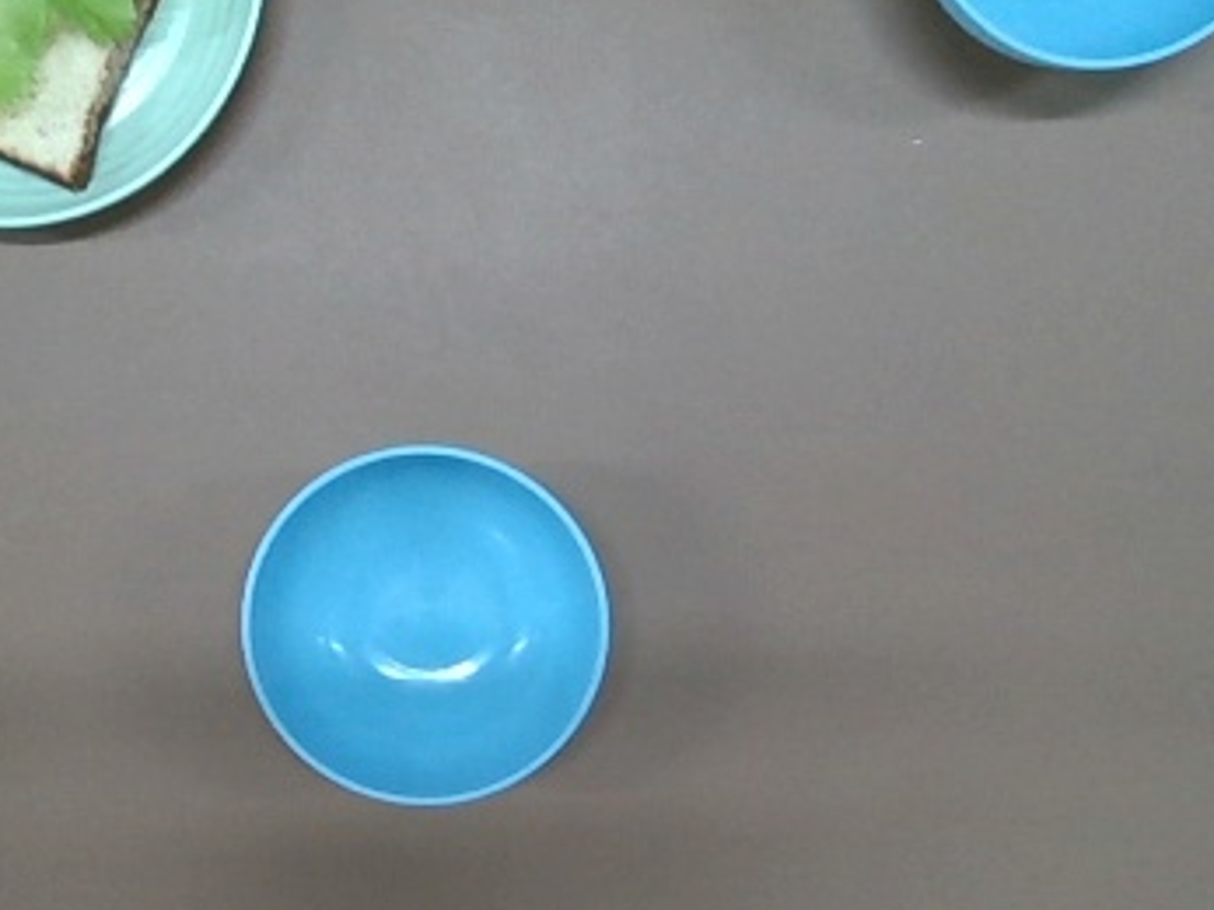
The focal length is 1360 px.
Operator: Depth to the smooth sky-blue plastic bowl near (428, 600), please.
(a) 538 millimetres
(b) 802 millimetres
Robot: a
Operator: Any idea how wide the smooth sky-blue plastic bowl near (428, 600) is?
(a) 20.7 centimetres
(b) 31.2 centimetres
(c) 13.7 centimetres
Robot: c
